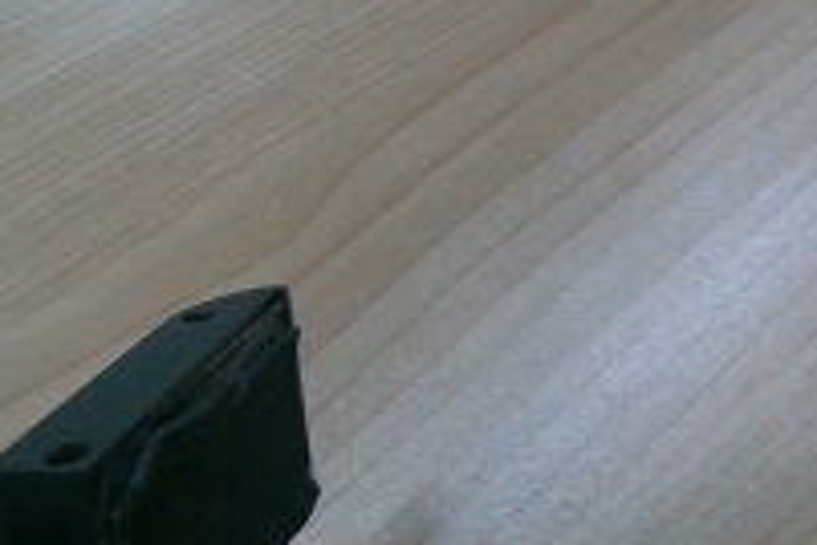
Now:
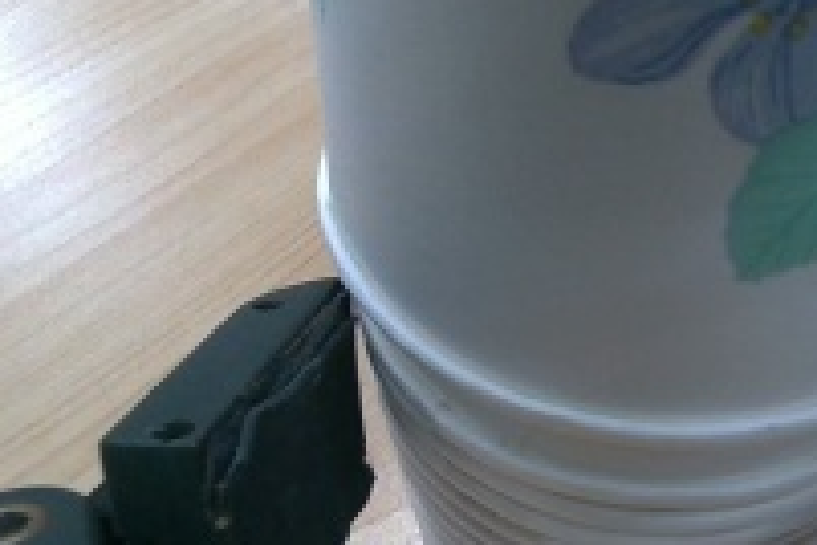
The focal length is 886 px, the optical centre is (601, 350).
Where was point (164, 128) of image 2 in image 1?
out of view
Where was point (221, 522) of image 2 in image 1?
on the gripper
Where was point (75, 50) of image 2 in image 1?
out of view
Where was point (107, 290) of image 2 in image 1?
out of view
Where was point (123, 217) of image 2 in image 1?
out of view
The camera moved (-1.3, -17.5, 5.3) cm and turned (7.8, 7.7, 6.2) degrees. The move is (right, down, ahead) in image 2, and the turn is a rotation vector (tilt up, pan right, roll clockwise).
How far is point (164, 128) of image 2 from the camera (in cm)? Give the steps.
In image 1: out of view, so can't triangulate
Estimated depth ≈ 24.6 cm
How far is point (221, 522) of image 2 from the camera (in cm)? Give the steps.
In image 1: it moves with the camera, so can't triangulate
Estimated depth ≈ 7.1 cm
